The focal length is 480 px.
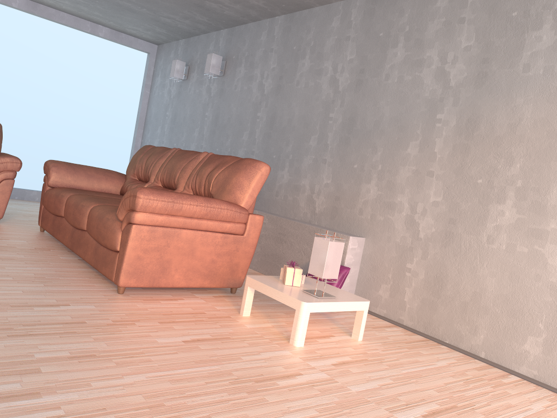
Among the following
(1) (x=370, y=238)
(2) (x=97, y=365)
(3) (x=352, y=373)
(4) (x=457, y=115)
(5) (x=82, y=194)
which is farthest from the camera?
(5) (x=82, y=194)

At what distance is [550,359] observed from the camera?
2.61 m

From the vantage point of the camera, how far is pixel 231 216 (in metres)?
3.15

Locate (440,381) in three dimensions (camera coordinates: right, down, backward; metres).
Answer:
(0.81, 0.86, -2.41)

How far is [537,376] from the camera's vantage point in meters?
2.65

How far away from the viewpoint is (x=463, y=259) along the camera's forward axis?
10.0 feet

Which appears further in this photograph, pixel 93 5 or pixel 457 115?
pixel 93 5

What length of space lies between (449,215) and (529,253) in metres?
0.56

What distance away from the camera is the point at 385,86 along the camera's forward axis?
3.69 meters

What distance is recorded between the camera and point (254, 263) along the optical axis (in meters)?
4.42

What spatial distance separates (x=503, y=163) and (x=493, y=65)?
2.12 ft

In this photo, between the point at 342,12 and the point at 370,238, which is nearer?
the point at 370,238

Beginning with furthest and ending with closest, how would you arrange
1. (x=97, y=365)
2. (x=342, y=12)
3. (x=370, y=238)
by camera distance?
(x=342, y=12) → (x=370, y=238) → (x=97, y=365)

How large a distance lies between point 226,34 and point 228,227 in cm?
325

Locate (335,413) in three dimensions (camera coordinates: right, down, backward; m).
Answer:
(0.22, 0.78, -1.84)

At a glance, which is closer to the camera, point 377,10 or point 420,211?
point 420,211

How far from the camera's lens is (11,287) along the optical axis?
8.59ft

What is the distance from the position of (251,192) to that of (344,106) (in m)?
1.27

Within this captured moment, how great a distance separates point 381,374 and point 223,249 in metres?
1.33

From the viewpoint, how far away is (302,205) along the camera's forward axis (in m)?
4.27

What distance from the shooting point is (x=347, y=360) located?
8.09 ft

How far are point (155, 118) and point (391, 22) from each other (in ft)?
13.3

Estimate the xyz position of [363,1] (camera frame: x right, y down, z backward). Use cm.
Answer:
(70, -171, -398)
